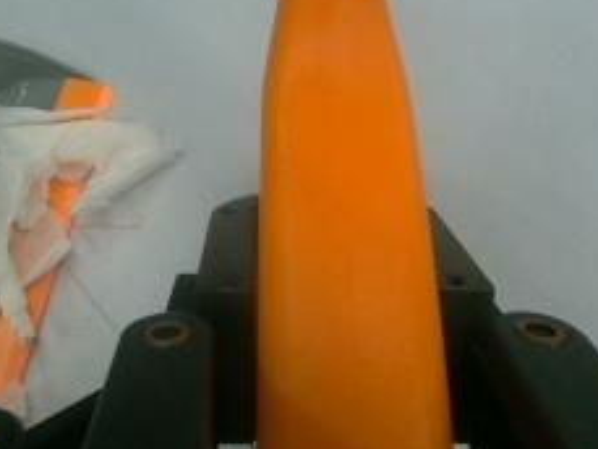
**Question:** How far apart, point to point, are the spot at pixel (x=338, y=340) and the spot at pixel (x=181, y=134)? Answer in centimeters.
**Answer:** 12.7

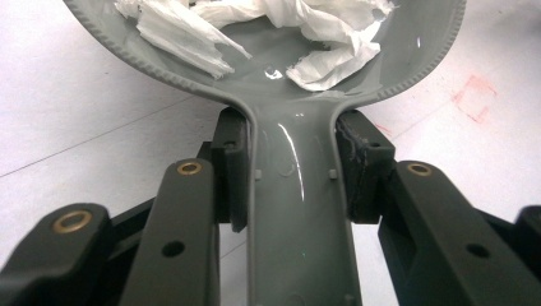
**Question:** How far apart, point to point, are the spot at pixel (x=340, y=231) and the spot at pixel (x=417, y=232)? Answer in centimeters.
**Answer:** 2.3

